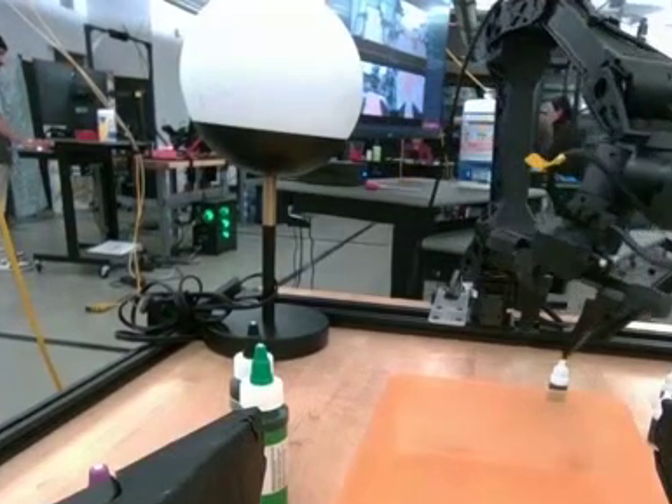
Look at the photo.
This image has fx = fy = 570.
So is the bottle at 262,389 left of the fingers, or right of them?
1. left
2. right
1.

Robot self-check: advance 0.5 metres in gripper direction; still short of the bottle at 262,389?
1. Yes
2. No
2.

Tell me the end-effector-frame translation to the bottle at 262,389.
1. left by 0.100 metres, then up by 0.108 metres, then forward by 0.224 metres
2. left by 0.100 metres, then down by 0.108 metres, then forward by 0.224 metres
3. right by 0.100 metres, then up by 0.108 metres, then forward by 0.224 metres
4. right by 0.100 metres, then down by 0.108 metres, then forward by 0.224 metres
2.

